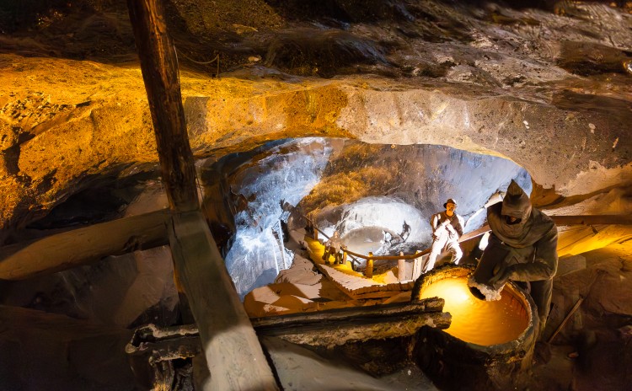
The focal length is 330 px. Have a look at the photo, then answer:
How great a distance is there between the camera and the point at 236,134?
21.2ft

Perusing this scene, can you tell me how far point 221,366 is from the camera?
1933 millimetres

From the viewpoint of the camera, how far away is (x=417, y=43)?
108 inches

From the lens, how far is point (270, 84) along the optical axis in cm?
459

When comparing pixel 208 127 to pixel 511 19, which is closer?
pixel 511 19

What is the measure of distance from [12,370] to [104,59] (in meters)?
2.83

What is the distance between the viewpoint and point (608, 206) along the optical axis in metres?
5.89

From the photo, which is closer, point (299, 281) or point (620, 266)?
point (620, 266)

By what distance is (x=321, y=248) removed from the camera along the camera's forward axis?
13062 millimetres

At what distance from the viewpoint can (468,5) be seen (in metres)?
2.04

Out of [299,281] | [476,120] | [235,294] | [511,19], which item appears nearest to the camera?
[511,19]

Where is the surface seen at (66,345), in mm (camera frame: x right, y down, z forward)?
(-2462, 1482, 3266)

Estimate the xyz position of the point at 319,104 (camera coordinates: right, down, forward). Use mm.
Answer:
(70, -1698, 6152)

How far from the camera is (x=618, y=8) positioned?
67.7 inches

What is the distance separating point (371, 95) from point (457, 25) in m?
3.85

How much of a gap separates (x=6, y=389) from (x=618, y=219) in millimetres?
7856

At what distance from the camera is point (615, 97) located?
135 inches

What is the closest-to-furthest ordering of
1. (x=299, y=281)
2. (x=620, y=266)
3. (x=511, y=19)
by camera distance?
(x=511, y=19)
(x=620, y=266)
(x=299, y=281)

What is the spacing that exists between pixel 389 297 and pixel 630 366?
8.89ft

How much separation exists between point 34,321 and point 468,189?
51.8ft

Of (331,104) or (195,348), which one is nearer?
(195,348)

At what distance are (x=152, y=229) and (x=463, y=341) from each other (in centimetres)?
379

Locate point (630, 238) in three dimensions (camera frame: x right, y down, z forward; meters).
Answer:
(4.80, 0.66, 5.06)
